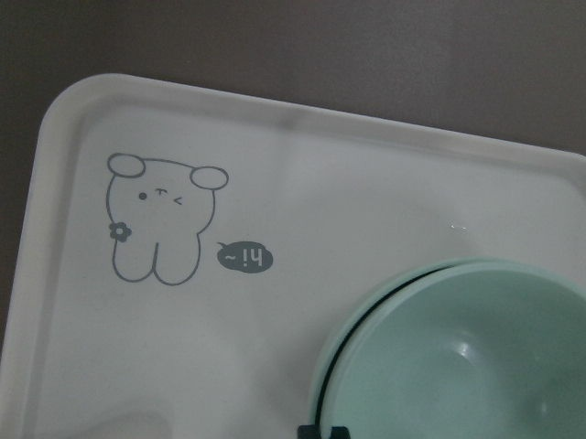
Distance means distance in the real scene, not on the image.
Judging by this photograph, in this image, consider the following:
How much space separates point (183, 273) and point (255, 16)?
0.140 m

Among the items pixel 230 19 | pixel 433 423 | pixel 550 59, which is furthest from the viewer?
pixel 550 59

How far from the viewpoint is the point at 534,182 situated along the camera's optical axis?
24.0 centimetres

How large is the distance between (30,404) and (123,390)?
42 millimetres

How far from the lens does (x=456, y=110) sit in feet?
0.780

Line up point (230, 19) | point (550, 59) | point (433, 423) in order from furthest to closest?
point (550, 59)
point (230, 19)
point (433, 423)

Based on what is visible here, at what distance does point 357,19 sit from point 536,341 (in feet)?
0.609

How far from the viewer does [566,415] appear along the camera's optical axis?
0.188m

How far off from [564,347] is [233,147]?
0.589 ft

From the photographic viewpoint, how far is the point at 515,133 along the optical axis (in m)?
0.242

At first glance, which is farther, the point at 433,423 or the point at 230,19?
the point at 230,19

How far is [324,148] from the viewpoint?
22.6cm

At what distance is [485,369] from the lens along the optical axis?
0.671ft

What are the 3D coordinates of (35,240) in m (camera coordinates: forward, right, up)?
(0.201, -0.122, -0.009)

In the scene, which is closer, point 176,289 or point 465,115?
point 176,289

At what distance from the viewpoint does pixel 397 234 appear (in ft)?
0.749

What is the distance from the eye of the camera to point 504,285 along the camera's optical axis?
0.600 feet

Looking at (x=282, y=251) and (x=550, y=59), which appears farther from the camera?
(x=550, y=59)

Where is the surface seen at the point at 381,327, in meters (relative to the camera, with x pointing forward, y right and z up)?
(0.188, 0.039, -0.047)

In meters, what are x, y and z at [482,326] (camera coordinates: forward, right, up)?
(0.197, 0.088, -0.048)

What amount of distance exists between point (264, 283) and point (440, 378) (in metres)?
0.097

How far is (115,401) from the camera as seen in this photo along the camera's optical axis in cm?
20.6

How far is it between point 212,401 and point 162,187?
111mm
